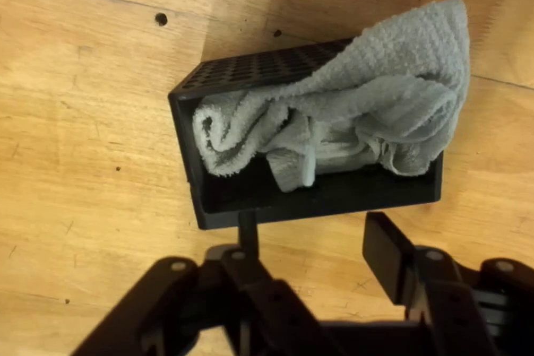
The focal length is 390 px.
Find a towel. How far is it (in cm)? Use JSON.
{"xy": [368, 113], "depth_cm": 18.7}
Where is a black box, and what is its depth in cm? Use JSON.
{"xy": [365, 189], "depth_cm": 21.4}
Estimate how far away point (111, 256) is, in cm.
39.1
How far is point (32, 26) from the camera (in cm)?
30.4
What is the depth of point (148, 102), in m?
0.326
